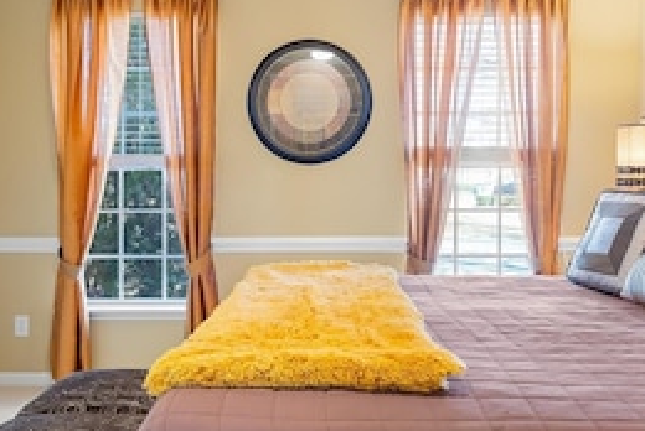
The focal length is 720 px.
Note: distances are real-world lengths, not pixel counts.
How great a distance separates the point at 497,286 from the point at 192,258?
2.00 metres

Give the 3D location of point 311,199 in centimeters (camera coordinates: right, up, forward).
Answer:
(-5, 10, 426)

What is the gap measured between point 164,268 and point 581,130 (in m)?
2.62

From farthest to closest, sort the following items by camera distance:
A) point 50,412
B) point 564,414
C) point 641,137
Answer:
point 641,137
point 50,412
point 564,414

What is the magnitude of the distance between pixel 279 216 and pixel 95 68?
4.42 feet

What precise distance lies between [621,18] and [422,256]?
1840mm

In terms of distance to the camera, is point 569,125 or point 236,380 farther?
point 569,125

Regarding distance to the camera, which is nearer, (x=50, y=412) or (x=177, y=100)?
(x=50, y=412)

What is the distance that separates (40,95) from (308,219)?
5.67ft

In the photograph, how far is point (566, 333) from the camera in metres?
1.96

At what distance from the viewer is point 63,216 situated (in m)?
4.30

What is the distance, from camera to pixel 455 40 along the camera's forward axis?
4.06m

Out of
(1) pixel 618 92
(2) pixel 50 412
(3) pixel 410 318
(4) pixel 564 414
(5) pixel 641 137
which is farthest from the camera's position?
(1) pixel 618 92

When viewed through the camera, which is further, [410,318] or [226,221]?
[226,221]

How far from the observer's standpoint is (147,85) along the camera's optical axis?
4.36m

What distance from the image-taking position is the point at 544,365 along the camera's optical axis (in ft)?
5.34

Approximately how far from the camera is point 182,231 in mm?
4232

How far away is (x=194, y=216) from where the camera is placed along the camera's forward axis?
4.21 meters

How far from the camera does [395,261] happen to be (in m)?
4.25

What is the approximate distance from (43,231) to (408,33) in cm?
242

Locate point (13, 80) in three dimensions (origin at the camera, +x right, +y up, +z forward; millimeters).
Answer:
(-1783, 798, 4393)

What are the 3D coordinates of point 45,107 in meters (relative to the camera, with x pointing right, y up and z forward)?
(-1.60, 0.64, 4.38)

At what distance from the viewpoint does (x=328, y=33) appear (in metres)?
4.20
